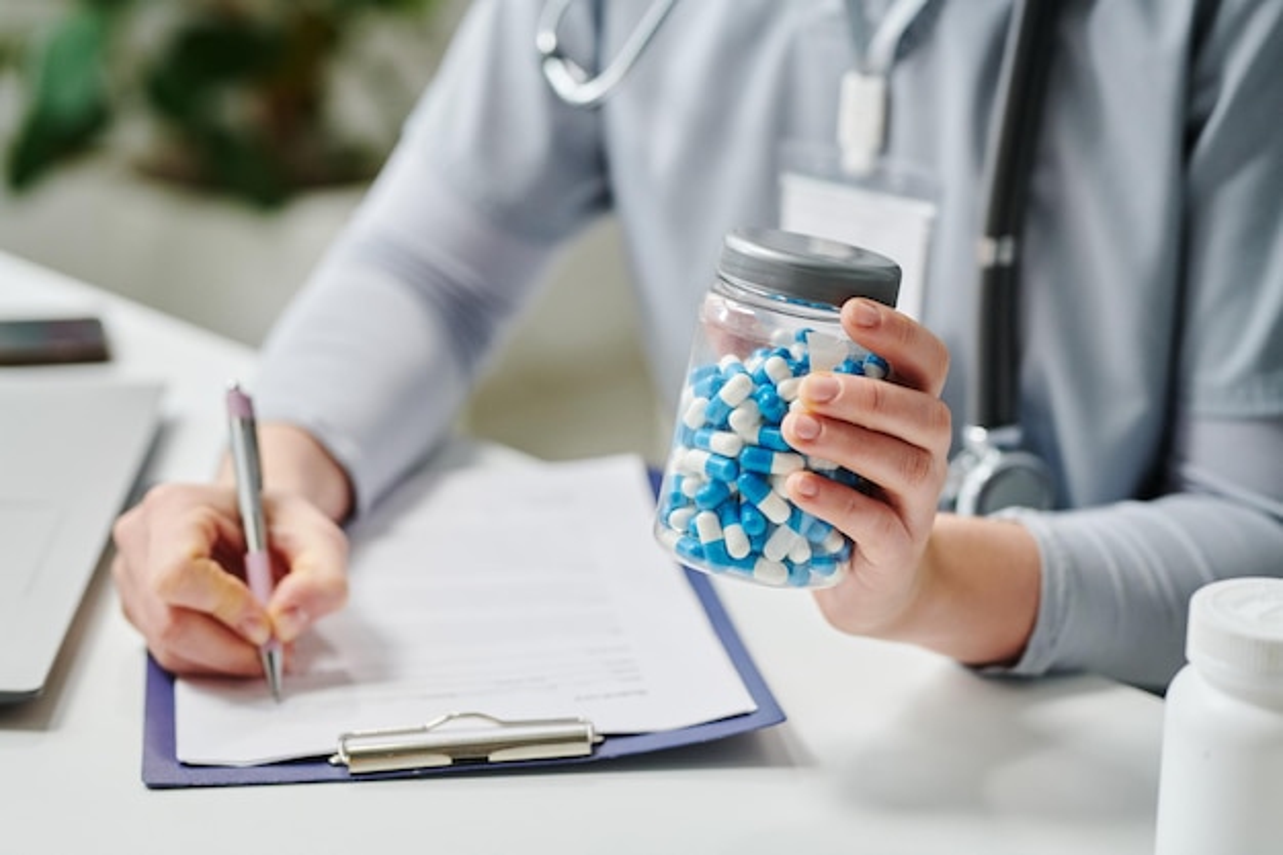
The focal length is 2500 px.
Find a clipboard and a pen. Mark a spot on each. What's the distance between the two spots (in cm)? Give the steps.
Clipboard: at (326, 769), depth ≈ 88.4 cm
Pen: at (253, 511), depth ≈ 97.5 cm
Difference in the image plane ≈ 9.7 cm
Depth difference = 97.5 − 88.4 = 9.1 cm
Distance = √(difference in the image plane² + depth difference²) = √(9.7² + 9.1²) = 13.3 cm
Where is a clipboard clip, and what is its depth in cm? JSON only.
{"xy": [464, 743], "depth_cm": 88.6}
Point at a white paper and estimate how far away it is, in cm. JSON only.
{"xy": [486, 620], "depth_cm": 99.2}
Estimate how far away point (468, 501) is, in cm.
111.4
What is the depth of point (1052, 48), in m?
1.041
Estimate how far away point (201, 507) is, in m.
0.985
